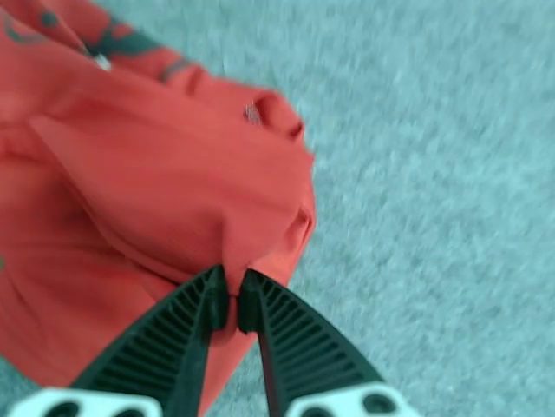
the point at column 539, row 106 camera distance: 23.8 centimeters
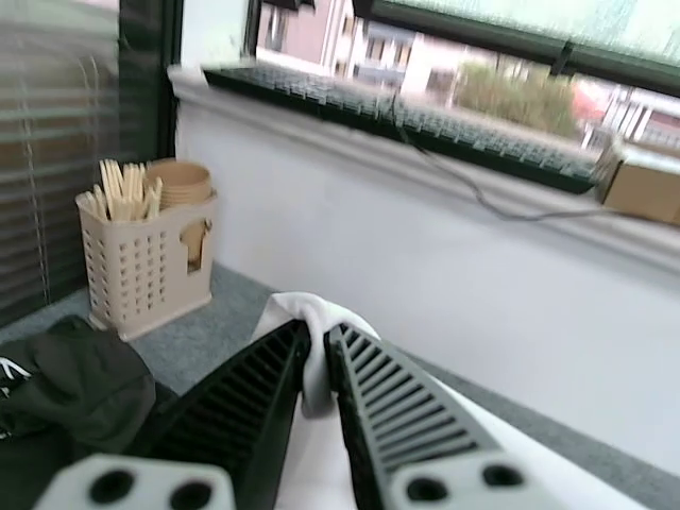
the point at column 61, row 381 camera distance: 45.2 centimeters
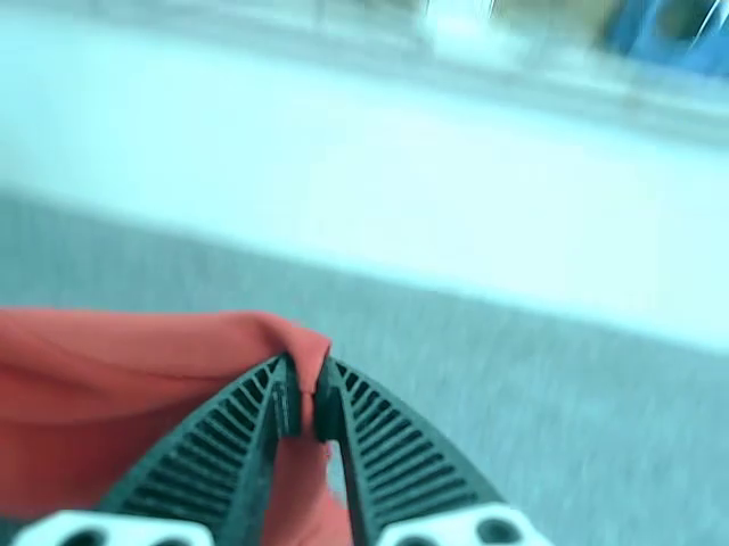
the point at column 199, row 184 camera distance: 62.5 centimeters
